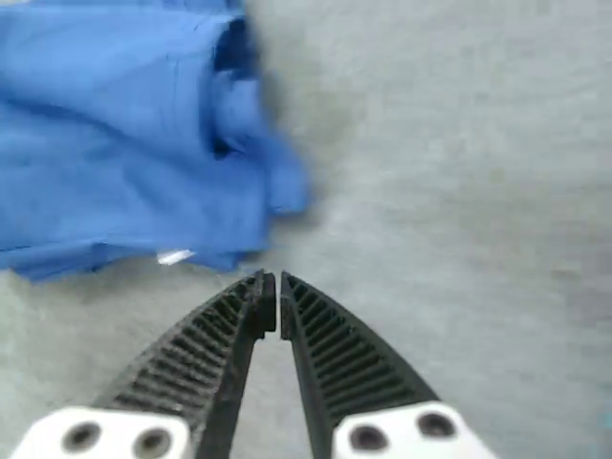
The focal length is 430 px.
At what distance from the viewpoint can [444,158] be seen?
8.42 inches

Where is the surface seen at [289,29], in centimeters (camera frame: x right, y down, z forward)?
(-0.6, -10.1, 22.5)

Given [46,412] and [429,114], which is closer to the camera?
[429,114]

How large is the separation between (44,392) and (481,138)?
0.898ft

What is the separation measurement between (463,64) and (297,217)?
11.0 cm

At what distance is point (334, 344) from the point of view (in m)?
0.103

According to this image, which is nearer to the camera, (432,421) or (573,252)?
(432,421)

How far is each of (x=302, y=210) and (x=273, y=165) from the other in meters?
0.029

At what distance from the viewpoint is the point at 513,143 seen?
209mm

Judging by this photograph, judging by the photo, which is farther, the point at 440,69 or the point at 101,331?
the point at 101,331

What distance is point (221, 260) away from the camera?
0.221 m

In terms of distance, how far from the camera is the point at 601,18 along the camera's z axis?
20.1 cm

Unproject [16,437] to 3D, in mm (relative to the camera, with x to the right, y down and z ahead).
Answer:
(-166, 124, 253)

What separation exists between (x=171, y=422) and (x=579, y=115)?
0.217m

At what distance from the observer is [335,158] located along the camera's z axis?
0.729ft

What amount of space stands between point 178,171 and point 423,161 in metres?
0.122

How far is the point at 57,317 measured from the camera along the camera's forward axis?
24.7 centimetres

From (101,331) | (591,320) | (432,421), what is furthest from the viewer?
(101,331)

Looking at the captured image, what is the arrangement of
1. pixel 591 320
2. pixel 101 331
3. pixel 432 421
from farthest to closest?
pixel 101 331
pixel 591 320
pixel 432 421

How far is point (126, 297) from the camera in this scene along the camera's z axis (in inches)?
9.46

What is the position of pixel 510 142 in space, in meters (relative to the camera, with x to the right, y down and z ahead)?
(0.100, -0.040, 0.209)

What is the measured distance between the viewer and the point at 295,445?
22.8cm

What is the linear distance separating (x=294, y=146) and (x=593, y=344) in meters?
0.173
